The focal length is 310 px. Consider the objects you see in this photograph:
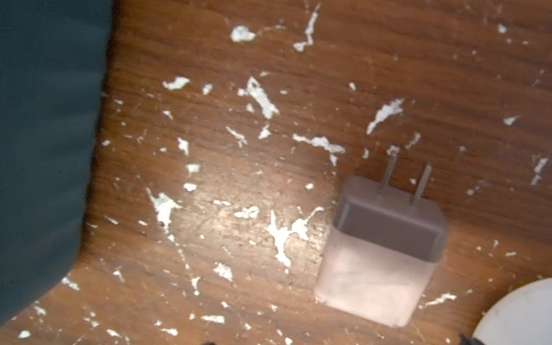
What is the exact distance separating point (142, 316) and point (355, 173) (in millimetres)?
137

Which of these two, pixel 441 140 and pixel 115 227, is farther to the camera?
pixel 115 227

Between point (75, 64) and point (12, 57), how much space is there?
2.2 cm

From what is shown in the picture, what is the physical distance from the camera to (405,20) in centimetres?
11.1

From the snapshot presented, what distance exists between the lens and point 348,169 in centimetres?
13.0

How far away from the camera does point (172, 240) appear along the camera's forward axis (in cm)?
16.1

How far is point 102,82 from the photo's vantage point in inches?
5.72

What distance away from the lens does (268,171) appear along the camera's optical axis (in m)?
0.14

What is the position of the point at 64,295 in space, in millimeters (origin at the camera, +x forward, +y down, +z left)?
(187, 63, 114)

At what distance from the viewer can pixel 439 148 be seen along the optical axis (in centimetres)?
11.8

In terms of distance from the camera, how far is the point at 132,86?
5.70 inches

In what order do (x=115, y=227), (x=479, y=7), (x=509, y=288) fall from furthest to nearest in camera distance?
(x=115, y=227)
(x=509, y=288)
(x=479, y=7)

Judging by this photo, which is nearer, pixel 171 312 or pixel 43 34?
pixel 43 34

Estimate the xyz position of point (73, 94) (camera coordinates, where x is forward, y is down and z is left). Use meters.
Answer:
(0.130, -0.027, 0.074)

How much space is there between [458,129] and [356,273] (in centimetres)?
6.7

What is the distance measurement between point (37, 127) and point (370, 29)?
0.403 feet

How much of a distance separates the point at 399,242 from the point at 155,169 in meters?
0.11

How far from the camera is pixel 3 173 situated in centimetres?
11.5

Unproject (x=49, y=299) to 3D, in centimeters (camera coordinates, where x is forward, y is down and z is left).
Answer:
(19.1, 6.6, 12.4)

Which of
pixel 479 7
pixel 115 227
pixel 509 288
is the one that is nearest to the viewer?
pixel 479 7

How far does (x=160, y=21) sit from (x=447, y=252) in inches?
5.94

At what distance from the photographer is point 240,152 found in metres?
0.14

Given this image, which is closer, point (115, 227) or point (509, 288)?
point (509, 288)
